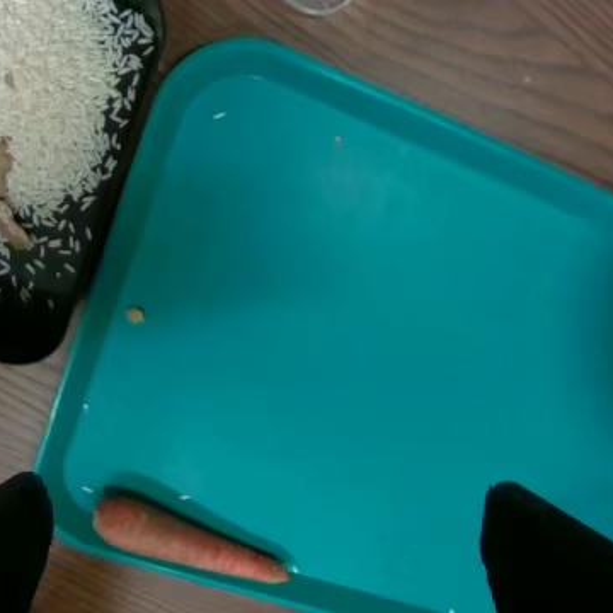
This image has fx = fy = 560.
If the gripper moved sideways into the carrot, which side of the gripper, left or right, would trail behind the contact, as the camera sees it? Right.
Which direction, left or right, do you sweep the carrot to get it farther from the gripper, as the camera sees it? Left.
